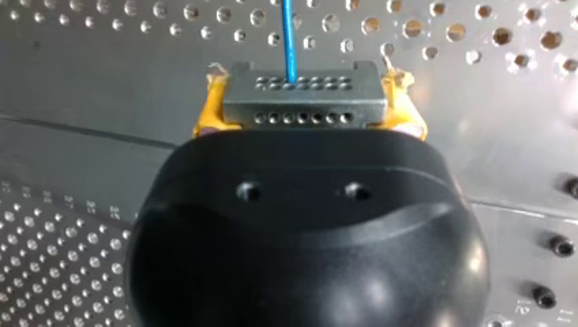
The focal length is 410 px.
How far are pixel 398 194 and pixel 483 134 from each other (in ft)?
0.489

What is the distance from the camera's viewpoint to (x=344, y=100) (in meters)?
0.117

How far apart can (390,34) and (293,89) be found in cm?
10.2

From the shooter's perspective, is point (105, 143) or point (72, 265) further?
point (72, 265)

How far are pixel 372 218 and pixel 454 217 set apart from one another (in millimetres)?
17

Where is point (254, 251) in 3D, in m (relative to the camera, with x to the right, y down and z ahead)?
(-0.006, 0.014, 0.067)

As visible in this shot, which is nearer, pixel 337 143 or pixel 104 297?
pixel 337 143

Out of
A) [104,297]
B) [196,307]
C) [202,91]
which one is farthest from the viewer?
[104,297]

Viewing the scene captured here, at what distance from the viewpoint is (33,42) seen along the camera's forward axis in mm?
269

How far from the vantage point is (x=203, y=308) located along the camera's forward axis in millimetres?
69

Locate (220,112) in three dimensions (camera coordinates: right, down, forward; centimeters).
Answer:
(-2.1, -1.7, 12.6)

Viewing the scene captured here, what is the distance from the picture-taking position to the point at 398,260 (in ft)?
0.224

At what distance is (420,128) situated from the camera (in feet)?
0.397

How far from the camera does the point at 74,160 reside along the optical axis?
285 millimetres

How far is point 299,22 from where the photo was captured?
213 mm

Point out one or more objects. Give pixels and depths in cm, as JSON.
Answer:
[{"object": "connector", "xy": [304, 115], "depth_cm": 12.0}]

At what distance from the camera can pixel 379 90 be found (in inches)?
4.72

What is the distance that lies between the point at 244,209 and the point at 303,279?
0.016 m
